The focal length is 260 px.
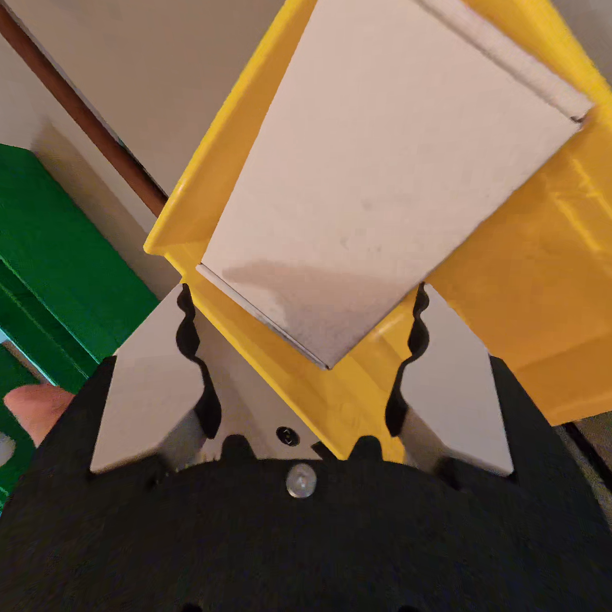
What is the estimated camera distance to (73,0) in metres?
0.229

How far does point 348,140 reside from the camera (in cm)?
11.2

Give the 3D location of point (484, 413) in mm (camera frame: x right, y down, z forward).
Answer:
(46, 28, 67)

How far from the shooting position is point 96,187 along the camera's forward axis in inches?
11.51

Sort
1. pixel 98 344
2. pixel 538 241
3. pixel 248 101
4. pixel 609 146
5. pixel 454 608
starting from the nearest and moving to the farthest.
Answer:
pixel 454 608
pixel 609 146
pixel 248 101
pixel 538 241
pixel 98 344

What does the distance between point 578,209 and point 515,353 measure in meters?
0.131

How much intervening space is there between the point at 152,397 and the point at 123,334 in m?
0.247

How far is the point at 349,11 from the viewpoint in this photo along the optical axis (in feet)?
0.316

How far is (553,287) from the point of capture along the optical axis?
196 mm

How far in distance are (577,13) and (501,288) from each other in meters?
0.165

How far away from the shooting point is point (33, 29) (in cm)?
25.0

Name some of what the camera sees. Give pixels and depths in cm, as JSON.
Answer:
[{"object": "yellow bin", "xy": [546, 331], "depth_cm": 20.8}, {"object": "closed white box", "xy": [381, 205], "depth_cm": 11.8}, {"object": "green bin", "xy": [59, 251], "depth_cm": 26.2}]

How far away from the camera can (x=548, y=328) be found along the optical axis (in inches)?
8.15

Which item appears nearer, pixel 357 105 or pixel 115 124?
pixel 357 105

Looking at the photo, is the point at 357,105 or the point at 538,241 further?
the point at 538,241

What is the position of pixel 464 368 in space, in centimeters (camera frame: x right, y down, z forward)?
(4.9, 2.0, 8.0)

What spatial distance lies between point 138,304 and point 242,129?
24.7cm

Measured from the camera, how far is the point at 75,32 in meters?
0.239
